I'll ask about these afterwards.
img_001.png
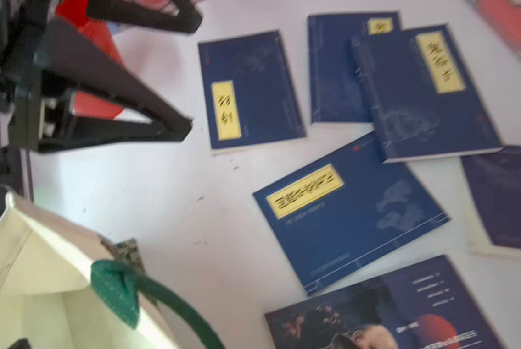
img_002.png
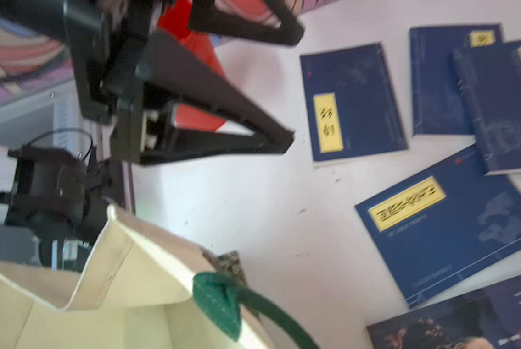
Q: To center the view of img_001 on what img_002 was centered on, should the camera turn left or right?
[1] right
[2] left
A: [2] left
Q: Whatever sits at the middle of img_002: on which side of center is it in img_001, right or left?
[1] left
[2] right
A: [1] left
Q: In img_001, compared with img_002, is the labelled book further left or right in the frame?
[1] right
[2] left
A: [2] left
